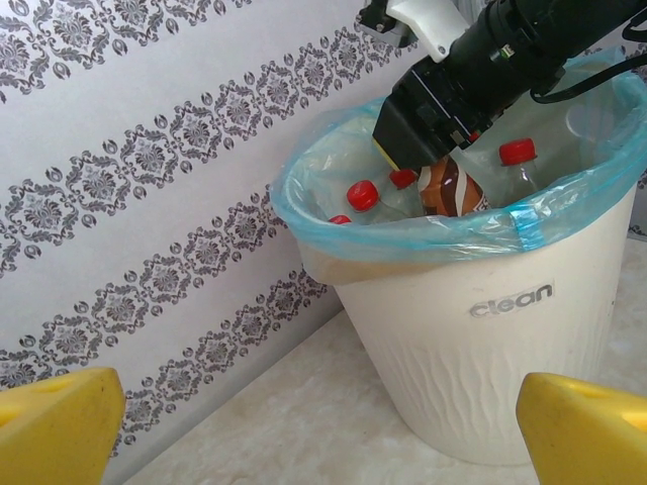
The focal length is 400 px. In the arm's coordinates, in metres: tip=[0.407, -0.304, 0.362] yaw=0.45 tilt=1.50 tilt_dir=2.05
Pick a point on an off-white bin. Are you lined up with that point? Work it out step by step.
Off-white bin: at (452, 333)
Spot straight below the gripper: below the picture
Gap right in the picture ~ 0.050 m
Gap up in the picture ~ 0.137 m
Picture right, in the arm's axes = (cos(yaw), sin(yaw)) = (cos(0.45), sin(0.45)) = (0.900, 0.435)
Picture up, in the arm's axes = (-sin(yaw), cos(yaw)) = (-0.435, 0.900)
Move = gap right * picture right + gap up * picture up = 0.050 * (0.900, 0.435) + 0.137 * (-0.435, 0.900) = (-0.015, 0.145) m
Goal = tip + move = (0.407, -0.304) + (-0.015, 0.145) = (0.392, -0.159) m
Distance to move = sqrt((-0.015)**2 + 0.145**2) = 0.146 m
Lined up (within 0.02 m)? 0.146 >= 0.02, so no
